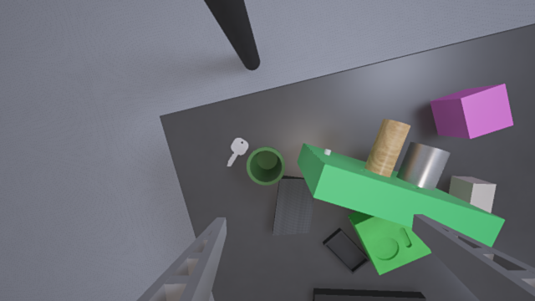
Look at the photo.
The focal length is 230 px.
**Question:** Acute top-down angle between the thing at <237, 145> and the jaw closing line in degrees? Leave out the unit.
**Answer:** 57

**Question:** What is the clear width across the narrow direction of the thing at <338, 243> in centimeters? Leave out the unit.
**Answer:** 3.4

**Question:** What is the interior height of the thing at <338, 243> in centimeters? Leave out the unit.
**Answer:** 0.8

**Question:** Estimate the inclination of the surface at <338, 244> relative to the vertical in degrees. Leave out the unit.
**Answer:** 90

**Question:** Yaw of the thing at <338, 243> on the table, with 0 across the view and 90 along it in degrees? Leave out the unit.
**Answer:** 46

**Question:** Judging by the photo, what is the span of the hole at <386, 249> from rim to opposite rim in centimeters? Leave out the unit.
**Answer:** 4.1

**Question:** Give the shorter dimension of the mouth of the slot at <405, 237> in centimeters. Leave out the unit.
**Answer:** 1.0

